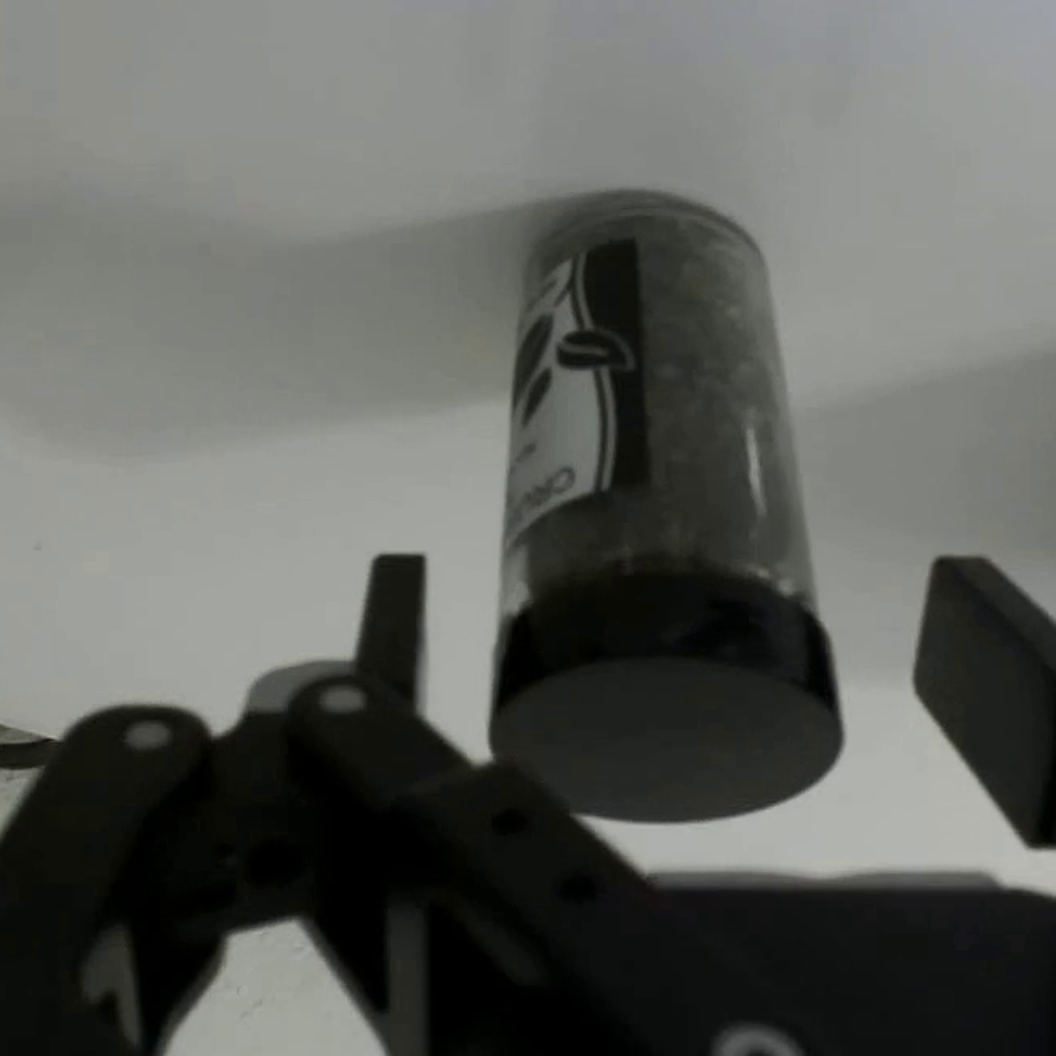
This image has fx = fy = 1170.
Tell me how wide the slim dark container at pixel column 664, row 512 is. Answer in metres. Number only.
0.041
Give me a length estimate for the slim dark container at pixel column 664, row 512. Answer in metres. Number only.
0.097
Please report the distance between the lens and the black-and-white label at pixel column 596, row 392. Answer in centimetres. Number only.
16.4
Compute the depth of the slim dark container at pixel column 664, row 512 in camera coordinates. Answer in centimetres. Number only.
14.8
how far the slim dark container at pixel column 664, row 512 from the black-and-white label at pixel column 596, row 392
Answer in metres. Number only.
0.024
